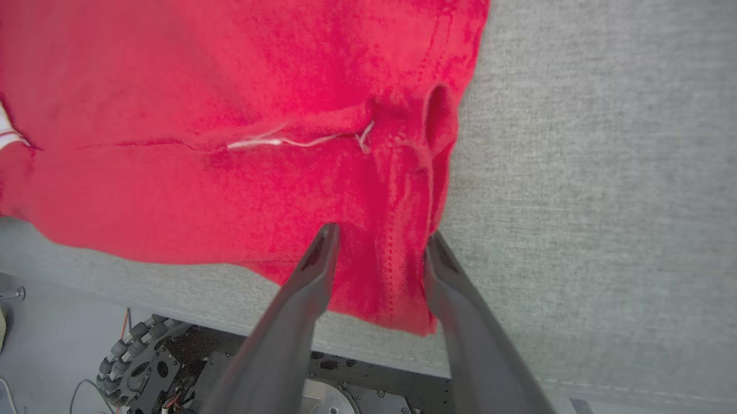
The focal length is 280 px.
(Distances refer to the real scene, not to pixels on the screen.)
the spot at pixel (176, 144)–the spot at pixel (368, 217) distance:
105 mm.
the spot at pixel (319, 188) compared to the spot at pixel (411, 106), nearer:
The spot at pixel (411, 106).
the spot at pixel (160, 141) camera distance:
140 mm.
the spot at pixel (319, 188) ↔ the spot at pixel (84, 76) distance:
163 mm.
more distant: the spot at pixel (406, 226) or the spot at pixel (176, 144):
The spot at pixel (176, 144).
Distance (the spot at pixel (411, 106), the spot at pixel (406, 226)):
40 mm.
